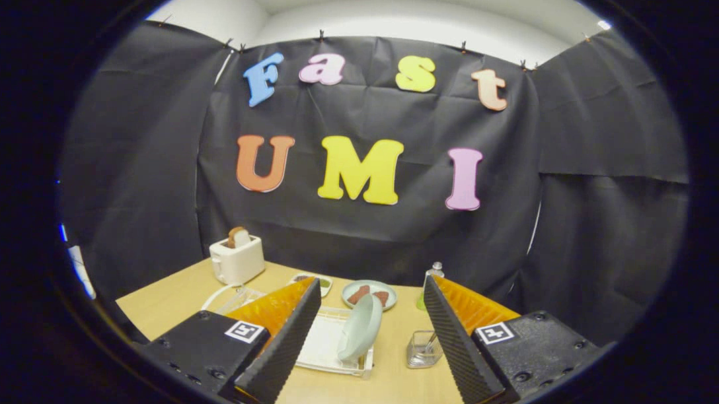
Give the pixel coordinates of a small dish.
<326, 288>
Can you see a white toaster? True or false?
True.
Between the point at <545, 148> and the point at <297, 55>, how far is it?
54.8 inches.
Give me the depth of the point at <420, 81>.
32.0 inches.
